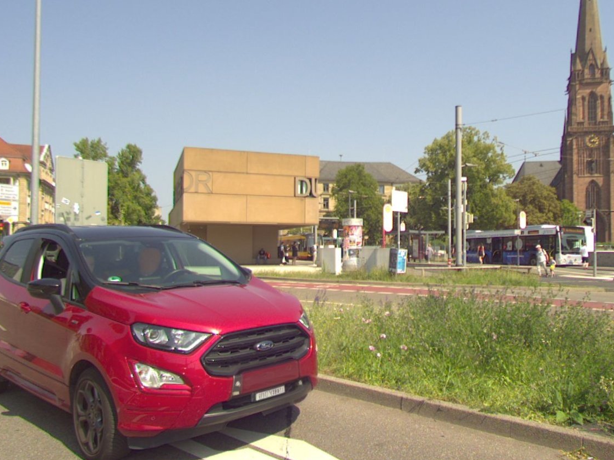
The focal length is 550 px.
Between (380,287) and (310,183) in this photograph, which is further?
(310,183)

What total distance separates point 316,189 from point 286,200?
2375 mm

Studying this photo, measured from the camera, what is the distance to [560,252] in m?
35.5

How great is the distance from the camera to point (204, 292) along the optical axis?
4.12 metres

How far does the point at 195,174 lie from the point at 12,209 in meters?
18.1

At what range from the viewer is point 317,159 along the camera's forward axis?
3846 centimetres

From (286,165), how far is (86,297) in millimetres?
34199

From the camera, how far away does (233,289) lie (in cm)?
428

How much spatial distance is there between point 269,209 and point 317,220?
3475 millimetres

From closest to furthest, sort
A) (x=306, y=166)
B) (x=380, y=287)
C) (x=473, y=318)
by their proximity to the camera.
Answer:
(x=473, y=318) < (x=380, y=287) < (x=306, y=166)

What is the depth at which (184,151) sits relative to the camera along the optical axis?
36.0 meters

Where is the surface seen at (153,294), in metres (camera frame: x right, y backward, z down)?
(-1.08, -4.02, 0.45)

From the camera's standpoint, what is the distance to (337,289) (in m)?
18.7

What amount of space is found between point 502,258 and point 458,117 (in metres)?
22.0

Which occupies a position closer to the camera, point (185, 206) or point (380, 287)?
point (380, 287)

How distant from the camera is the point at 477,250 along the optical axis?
149 ft

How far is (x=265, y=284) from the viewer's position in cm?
449

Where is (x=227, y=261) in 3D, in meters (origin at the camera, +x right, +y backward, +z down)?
(-0.73, -5.14, 0.29)

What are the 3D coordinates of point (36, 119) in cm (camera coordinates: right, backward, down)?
(-681, -1452, -271)

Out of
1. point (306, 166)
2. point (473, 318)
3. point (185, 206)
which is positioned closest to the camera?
point (473, 318)

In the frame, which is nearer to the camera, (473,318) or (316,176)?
(473,318)

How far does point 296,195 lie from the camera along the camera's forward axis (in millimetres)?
37984

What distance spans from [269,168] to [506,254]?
19091 millimetres
